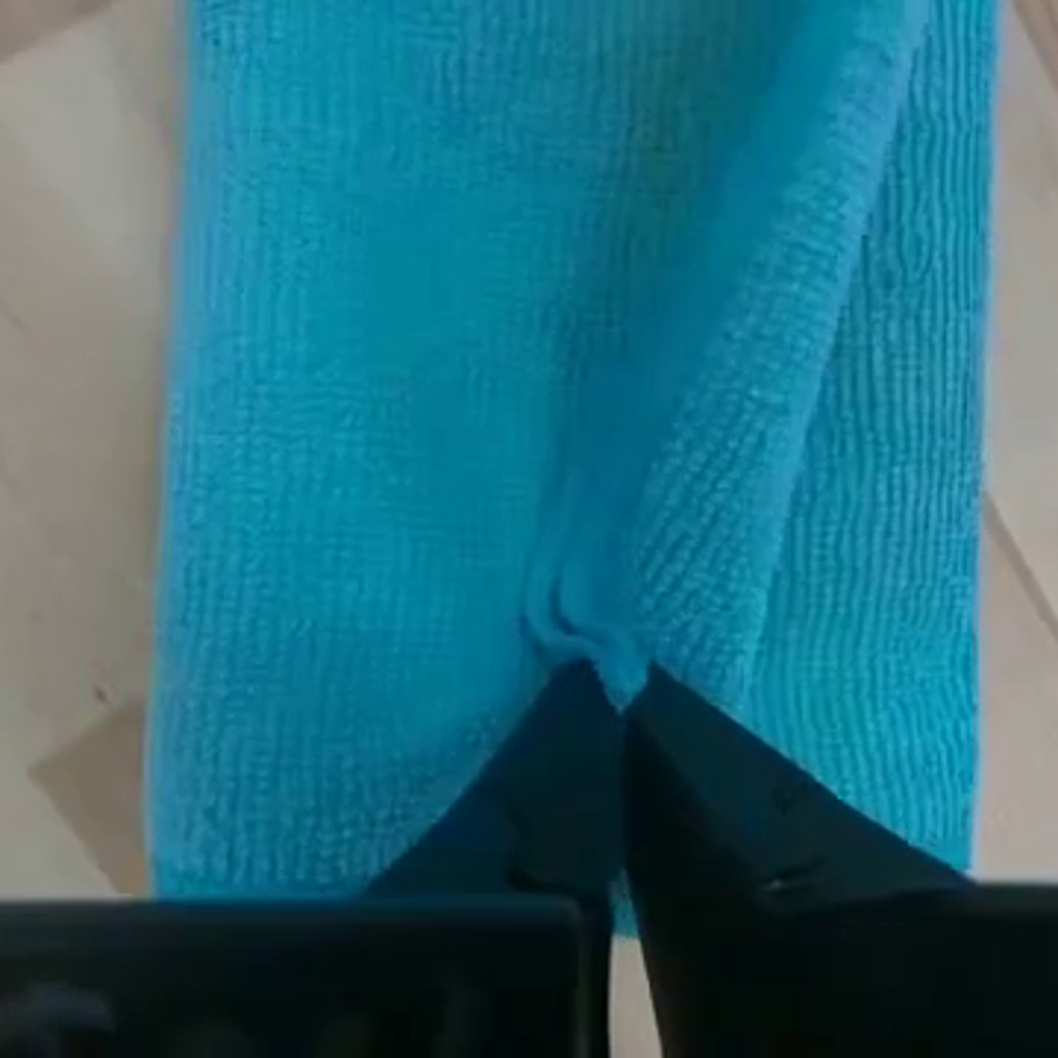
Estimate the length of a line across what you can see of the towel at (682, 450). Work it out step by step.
Real size ≈ 11.3 cm
Edges: (164, 436), (978, 459)
Size in the image = √((978 - 164)² + (459 - 436)²) = 814 px
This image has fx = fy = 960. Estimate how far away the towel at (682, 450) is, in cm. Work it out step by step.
Distance = focal length · real size / size in the image = 960 · 11.3 / 814 = 13.3 cm
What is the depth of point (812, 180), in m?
0.126
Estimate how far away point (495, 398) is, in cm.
12.7
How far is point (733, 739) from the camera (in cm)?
8.4
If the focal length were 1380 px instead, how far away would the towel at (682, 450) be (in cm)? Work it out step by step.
Distance = focal length · real size / size in the image = 1380 · 11.3 / 814 = 19.2 cm
